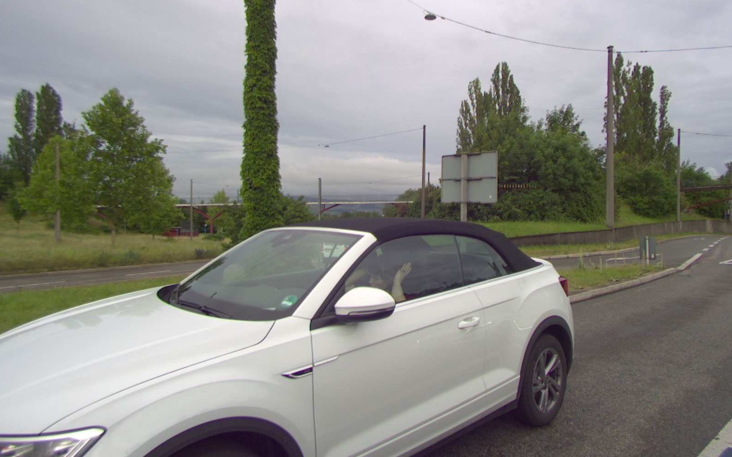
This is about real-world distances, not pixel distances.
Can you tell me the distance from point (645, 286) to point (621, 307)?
3.19 meters

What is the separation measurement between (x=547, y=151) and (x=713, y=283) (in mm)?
22540

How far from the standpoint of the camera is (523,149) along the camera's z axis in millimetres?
33229

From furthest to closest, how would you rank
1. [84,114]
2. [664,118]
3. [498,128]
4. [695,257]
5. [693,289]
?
[664,118] → [498,128] → [84,114] → [695,257] → [693,289]

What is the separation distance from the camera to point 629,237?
30179 mm

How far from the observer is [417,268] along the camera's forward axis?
4100mm

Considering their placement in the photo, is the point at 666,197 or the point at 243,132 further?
the point at 666,197

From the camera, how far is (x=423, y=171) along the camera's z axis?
4255 centimetres

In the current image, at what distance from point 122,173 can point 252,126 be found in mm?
19677

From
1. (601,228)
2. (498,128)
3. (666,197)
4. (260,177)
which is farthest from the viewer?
(666,197)

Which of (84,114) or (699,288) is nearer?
(699,288)

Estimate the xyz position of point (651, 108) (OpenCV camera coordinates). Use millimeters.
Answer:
(49296, -19973, 76887)

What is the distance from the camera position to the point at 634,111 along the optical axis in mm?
66490

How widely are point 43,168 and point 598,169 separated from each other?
188ft

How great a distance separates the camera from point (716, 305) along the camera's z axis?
8264 millimetres

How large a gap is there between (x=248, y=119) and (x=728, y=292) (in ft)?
43.9

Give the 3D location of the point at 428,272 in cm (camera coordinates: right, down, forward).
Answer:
(56, 37, 401)

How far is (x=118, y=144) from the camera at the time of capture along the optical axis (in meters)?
29.6

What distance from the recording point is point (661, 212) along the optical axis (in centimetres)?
4967

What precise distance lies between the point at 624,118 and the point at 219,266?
7469 centimetres

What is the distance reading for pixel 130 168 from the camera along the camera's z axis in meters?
29.1

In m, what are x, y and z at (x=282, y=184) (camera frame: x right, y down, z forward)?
(-2.70, -1.38, 14.90)

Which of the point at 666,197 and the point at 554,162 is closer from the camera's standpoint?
the point at 554,162
